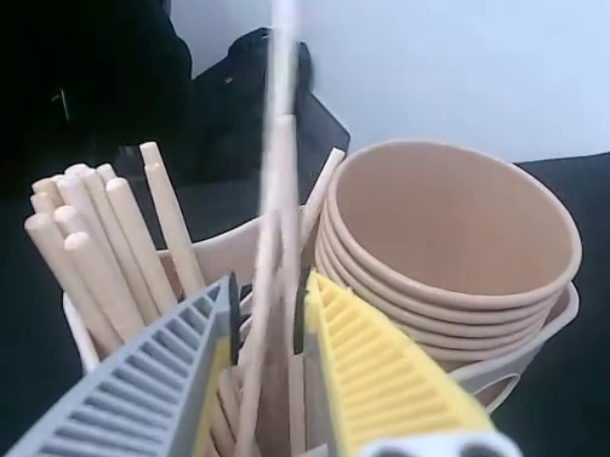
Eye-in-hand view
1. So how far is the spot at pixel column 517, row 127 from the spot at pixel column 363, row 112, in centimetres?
approximately 44.0 cm
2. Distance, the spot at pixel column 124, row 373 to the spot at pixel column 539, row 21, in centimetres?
approximately 88.3 cm
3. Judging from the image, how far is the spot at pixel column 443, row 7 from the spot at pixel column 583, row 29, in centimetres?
approximately 29.4 cm
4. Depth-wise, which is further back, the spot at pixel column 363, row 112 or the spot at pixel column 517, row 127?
the spot at pixel column 363, row 112
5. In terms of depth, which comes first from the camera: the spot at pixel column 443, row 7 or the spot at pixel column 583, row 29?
the spot at pixel column 583, row 29
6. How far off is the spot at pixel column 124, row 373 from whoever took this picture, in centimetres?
approximately 9.3 cm
